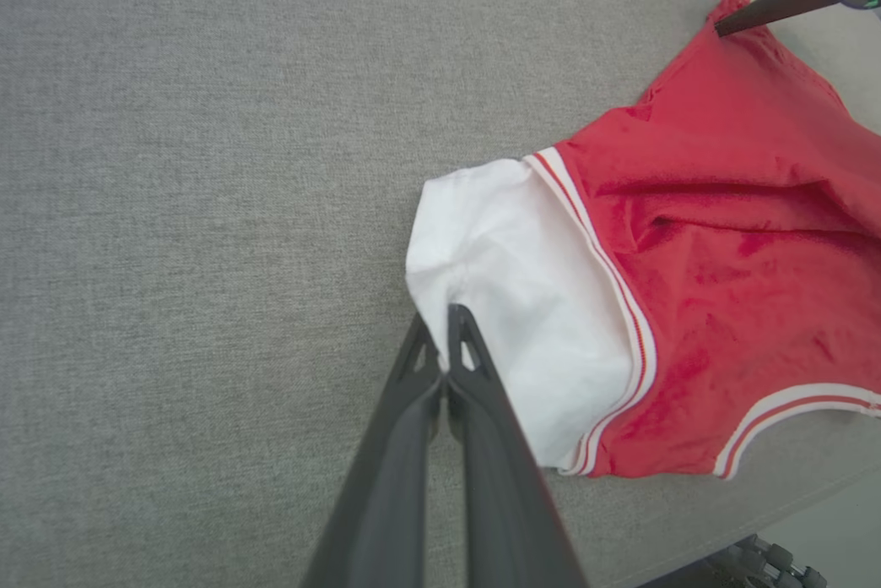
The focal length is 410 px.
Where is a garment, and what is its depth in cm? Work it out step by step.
Location: (768, 231)
Edge pixels: (602, 116), (788, 416)
Span in the image = √((788 - 602)² + (416 - 116)²) = 353 px
Real span ≈ 19.1 cm
Distance from the camera = focal length × real span / span in the image = 410 × 19.1 / 353 = 22.2 cm
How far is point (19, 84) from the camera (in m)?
0.151
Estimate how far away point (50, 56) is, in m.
0.157
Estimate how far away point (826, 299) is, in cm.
23.2
